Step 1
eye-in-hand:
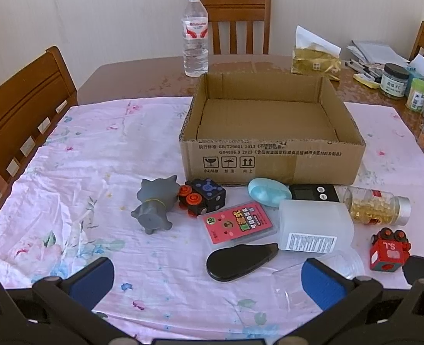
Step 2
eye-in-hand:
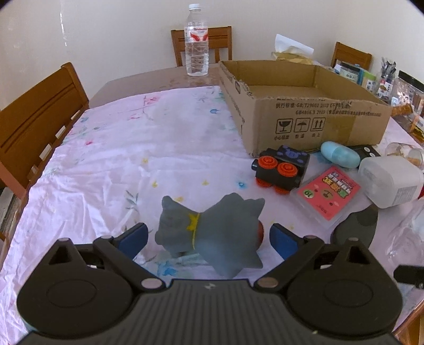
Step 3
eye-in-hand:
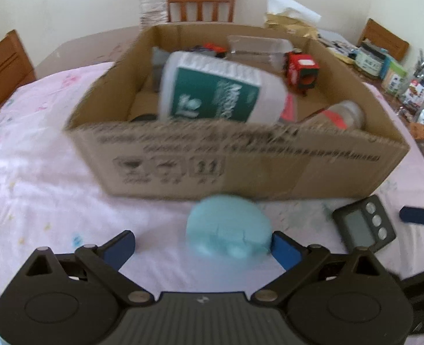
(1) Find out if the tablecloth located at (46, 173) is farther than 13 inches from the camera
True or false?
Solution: false
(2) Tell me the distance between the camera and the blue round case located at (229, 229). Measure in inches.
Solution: It's about 5.1 inches away.
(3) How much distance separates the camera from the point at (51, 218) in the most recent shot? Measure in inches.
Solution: Estimated at 5.8 inches.
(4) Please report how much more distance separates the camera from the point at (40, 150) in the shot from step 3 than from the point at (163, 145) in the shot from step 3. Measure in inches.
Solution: 2.9 inches, approximately.
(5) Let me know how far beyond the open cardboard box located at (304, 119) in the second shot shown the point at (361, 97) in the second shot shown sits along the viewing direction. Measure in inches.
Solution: My estimate is 2.4 inches.
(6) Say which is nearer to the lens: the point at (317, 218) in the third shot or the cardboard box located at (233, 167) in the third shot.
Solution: The cardboard box located at (233, 167) in the third shot is closest.
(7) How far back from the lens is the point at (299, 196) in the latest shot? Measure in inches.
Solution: About 6.4 inches from the camera.
